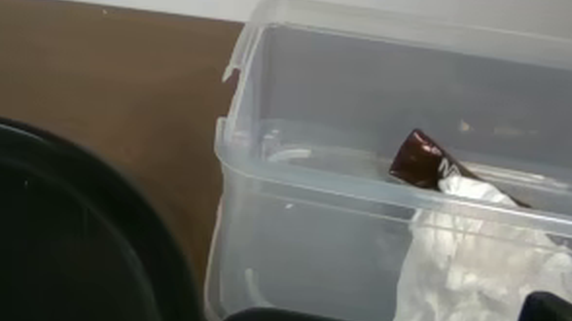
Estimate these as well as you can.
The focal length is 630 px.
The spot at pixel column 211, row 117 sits 471 mm from the camera.
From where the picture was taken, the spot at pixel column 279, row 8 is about 396 mm away.
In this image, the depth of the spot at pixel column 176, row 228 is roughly 368 mm.
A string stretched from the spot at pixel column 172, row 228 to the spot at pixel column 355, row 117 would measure 150 mm.
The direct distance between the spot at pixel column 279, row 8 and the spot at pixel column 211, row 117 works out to 111 mm.
